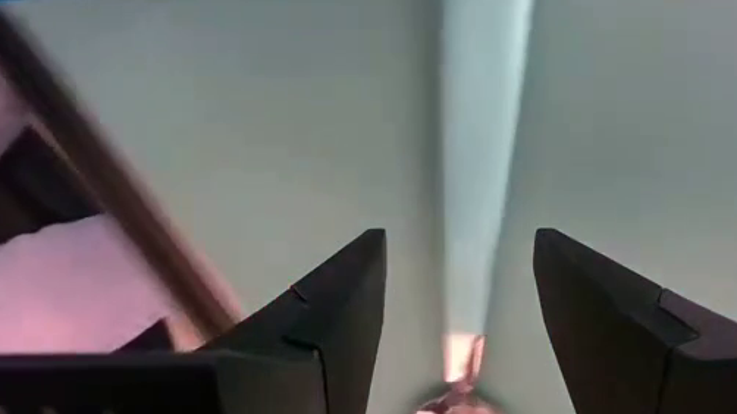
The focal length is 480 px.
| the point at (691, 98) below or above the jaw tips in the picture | above |
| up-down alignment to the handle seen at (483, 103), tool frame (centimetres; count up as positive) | 3 |
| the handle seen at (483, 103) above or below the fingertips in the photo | above |
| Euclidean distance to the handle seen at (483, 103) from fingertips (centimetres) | 4 |
